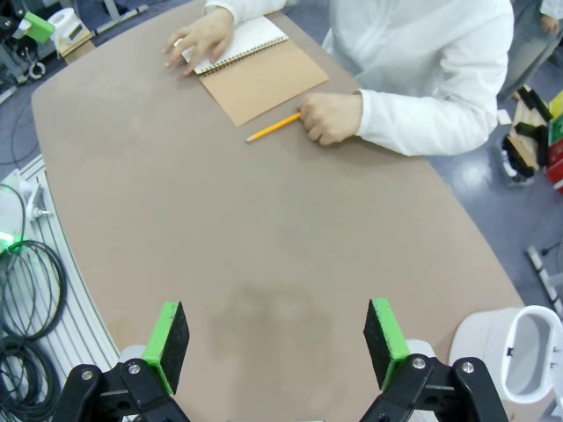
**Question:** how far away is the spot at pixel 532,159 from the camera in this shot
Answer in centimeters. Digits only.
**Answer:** 151.5

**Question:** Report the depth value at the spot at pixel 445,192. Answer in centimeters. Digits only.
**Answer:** 51.1

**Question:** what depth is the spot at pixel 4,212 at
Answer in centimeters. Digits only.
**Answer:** 52.8

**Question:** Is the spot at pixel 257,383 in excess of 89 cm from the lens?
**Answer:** No.

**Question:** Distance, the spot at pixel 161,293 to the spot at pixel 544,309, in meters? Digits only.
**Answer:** 0.546

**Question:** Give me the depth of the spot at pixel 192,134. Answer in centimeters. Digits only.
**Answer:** 51.5

